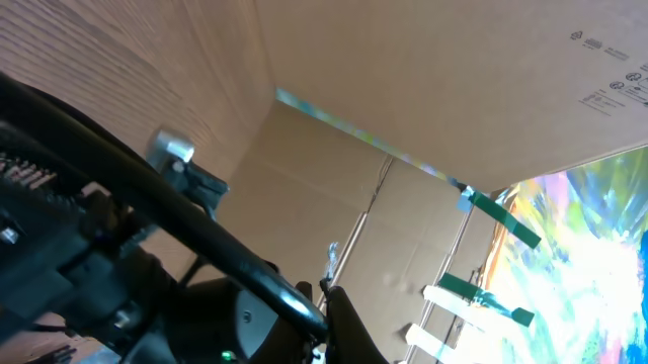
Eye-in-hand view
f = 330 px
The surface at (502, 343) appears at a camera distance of 101 cm.
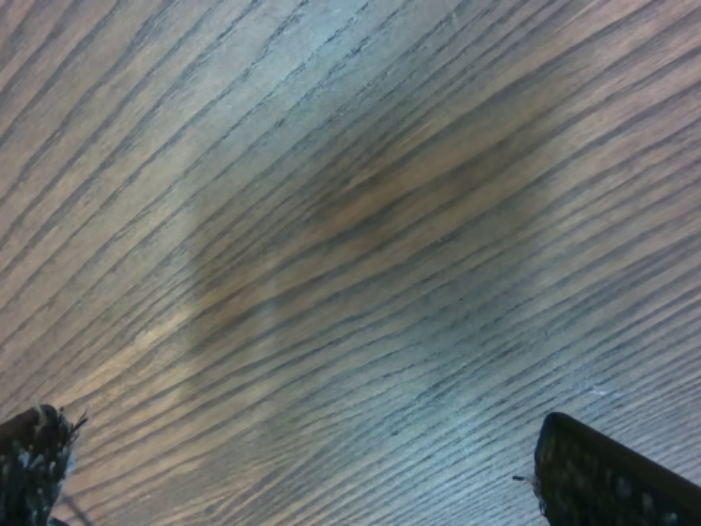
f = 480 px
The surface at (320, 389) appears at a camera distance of 17 cm.
